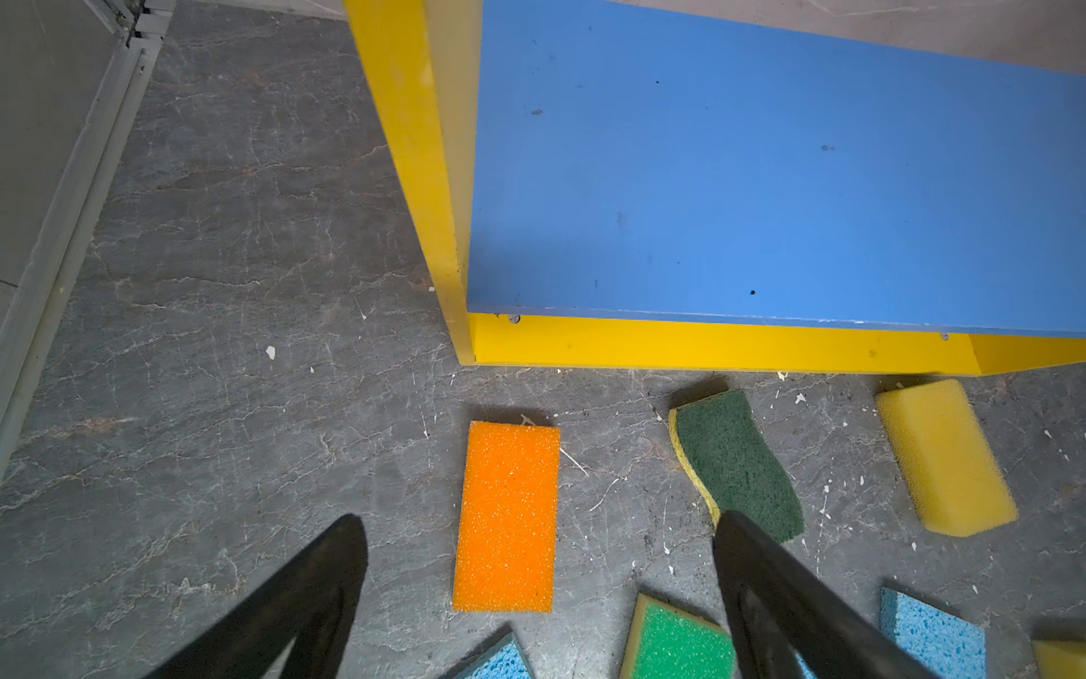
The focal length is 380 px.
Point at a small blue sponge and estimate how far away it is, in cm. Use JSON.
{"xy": [936, 637], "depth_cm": 29.1}
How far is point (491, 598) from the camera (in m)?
0.255
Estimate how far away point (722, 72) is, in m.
0.242
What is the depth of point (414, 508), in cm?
28.1
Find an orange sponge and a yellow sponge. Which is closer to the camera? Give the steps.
Orange sponge: pixel (503, 578), depth ≈ 25.9 cm
Yellow sponge: pixel (959, 491), depth ≈ 31.3 cm
Comparison: 25.9 < 31.3
Closer to the camera: orange sponge
